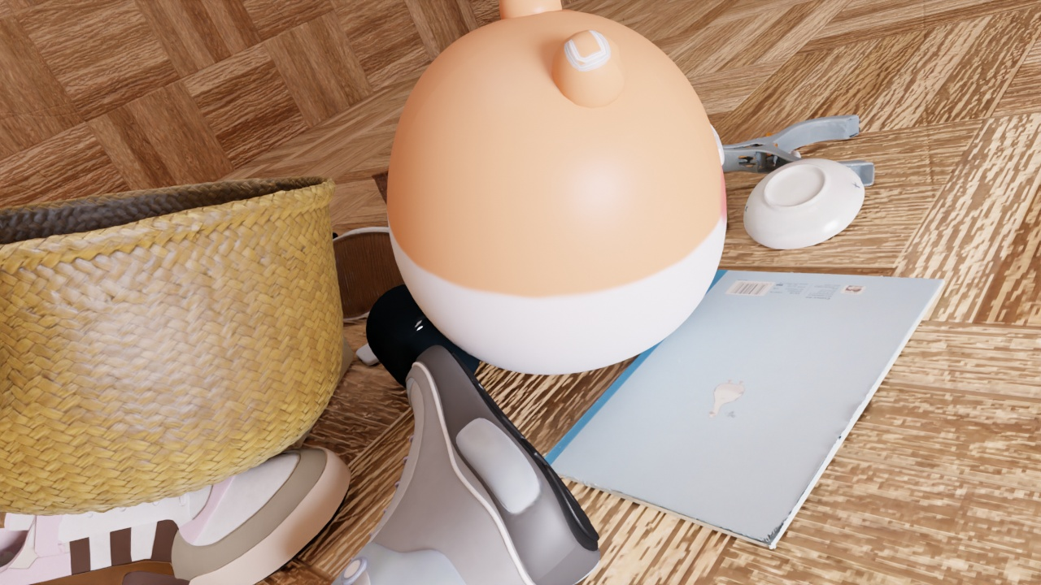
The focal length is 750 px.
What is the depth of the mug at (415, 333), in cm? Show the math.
Endpoints: (390, 289), (473, 374)
True size ~ 10.8 cm
Size in the image = sqrt((473 - 390)**2 + (374 - 289)**2) = 119 px
Distance = focal length * true size / size in the image = 750 * 10.8 / 119 = 68.1 cm
